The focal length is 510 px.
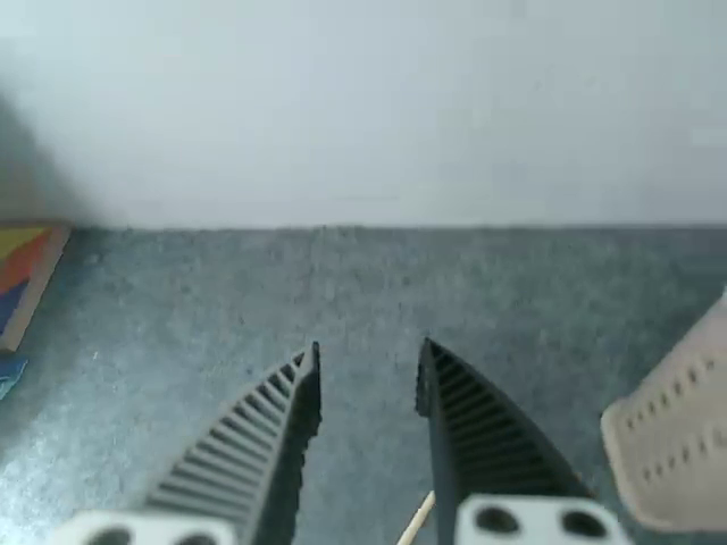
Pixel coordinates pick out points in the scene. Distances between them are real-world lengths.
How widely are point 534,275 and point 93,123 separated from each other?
32.1 cm

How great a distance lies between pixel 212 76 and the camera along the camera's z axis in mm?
295

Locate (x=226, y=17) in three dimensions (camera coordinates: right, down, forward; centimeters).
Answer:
(-6.9, -13.2, 26.5)

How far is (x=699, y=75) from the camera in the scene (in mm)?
280

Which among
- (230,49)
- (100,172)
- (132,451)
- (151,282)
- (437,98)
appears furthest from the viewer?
(151,282)

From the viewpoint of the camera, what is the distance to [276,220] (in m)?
0.402

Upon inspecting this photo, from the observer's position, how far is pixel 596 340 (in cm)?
35.0

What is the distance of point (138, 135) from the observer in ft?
1.097

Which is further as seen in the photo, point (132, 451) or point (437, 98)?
point (132, 451)

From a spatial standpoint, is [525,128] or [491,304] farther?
[491,304]

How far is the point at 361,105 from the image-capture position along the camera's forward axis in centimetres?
30.8

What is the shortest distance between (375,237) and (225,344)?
0.472 feet

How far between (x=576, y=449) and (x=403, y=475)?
0.105 meters

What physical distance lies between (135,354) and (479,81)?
0.965 feet

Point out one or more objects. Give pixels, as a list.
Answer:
- basket (670, 443)

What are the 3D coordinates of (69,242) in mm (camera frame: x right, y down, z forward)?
(-246, -26, 435)

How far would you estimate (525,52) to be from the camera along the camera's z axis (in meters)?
0.275

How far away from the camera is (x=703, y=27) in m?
0.258
